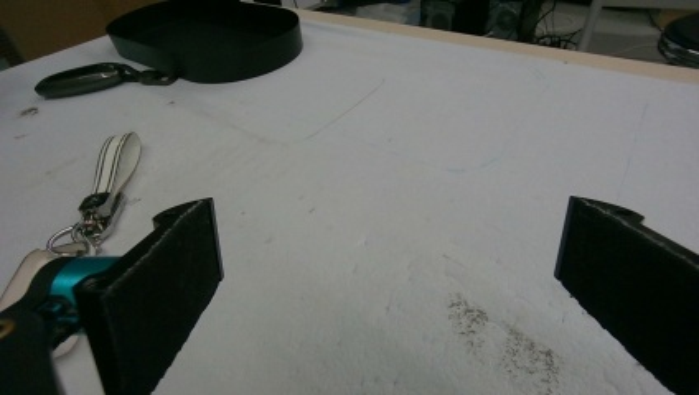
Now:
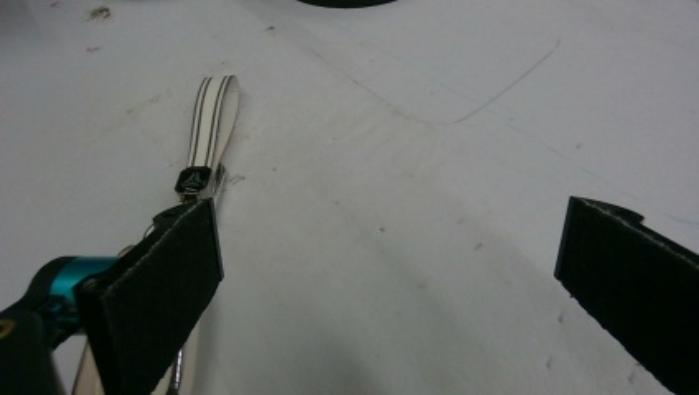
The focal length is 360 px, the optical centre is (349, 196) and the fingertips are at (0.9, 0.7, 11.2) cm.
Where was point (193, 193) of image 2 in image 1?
[93, 209]
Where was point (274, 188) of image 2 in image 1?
[164, 202]
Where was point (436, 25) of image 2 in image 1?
[296, 83]
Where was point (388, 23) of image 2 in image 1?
[261, 87]
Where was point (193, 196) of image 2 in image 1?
[93, 212]
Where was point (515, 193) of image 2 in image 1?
[341, 174]
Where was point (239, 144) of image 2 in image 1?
[139, 179]
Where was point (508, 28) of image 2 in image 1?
[348, 77]
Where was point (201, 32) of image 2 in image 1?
[114, 112]
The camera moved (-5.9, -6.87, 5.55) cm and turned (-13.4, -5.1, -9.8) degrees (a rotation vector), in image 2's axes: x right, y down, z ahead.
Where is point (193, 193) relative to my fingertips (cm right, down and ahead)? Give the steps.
Same point in image 1: (93, 209)
Lens distortion: small
Corrected for the turn = (93, 209) rotated by (13.4, 5.1, 9.8) degrees = (140, 85)
Shift in y = 85 - 193 = -108 px
Pixels from centre = 85 - 196 = -111 px
Depth = (focal length * move down - pixels from centre * move ahead) / shift = (360 * (-6.87) - (-111) * 5.55) / (-108) = (-2473.2 - (-616.05)) / (-108) = -1857.15 / (-108) = 17.2 cm
Right of the camera = (x - centre x) * depth / focal length = (193 - 349) * 17.2 / 360 = -7.5 cm
Down from the camera = (y - centre y) * depth / focal length = (193 - 196) * 17.2 / 360 = -0.1 cm
From the fingertips = (right, down, depth) - fingertips = (-7.5, -0.1, 17.2) - (0.9, 0.7, 11.2) = (-8.4, -0.8, 6.0) cm
Is that point where the fingertips would close? no
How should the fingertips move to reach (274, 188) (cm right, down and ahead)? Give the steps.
Same point in image 1: (164, 202)
Lens distortion: small
Corrected for the turn = (164, 202) rotated by (13.4, 5.1, 9.8) degrees = (206, 89)
Shift in y = 89 - 188 = -99 px
Pixels from centre = 89 - 196 = -107 px
Depth = (focal length * move down - pixels from centre * move ahead) / shift = (360 * (-6.87) - (-107) * 5.55) / (-99) = (-2473.2 - (-593.85)) / (-99) = -1879.35 / (-99) = 19.0 cm
Right of the camera = (x - centre x) * depth / focal length = (274 - 349) * 19.0 / 360 = -4.0 cm
Down from the camera = (y - centre y) * depth / focal length = (188 - 196) * 19.0 / 360 = -0.4 cm
From the fingertips = (right, down, depth) - fingertips = (-4.0, -0.4, 19.0) - (0.9, 0.7, 11.2) = (-4.9, -1.1, 7.8) cm
Is that point where the fingertips would close? no
